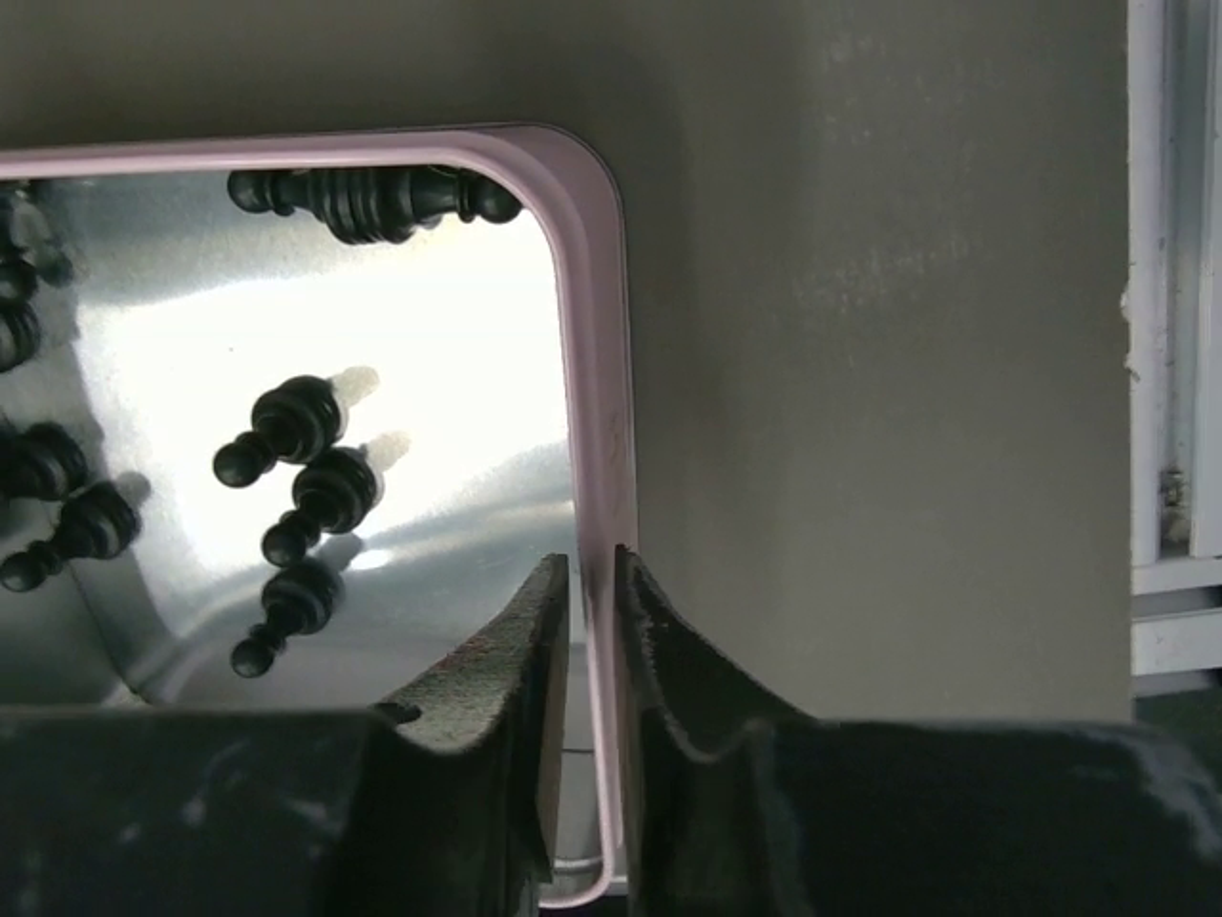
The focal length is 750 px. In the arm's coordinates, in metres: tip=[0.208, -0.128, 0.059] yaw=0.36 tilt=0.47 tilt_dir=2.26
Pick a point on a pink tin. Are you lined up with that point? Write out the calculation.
Pink tin: pixel (596, 383)
Where the gripper would land: (592, 566)
Error right in the picture ~ 0.001 m
Error up in the picture ~ 0.040 m
Picture right, in the arm's axes = (cos(yaw), sin(yaw)) = (cos(0.36), sin(0.36)) = (0.936, 0.352)
Picture up, in the arm's axes = (-sin(yaw), cos(yaw)) = (-0.352, 0.936)
Move = error right * picture right + error up * picture up = 0.001 * (0.936, 0.352) + 0.040 * (-0.352, 0.936) = (-0.013, 0.038) m
Target = tip + move = (0.208, -0.128) + (-0.013, 0.038) = (0.195, -0.090) m
Length of the move = sqrt((-0.013)**2 + 0.038**2) = 0.040 m
Lined up (within 0.02 m)? 0.040 >= 0.02, so no
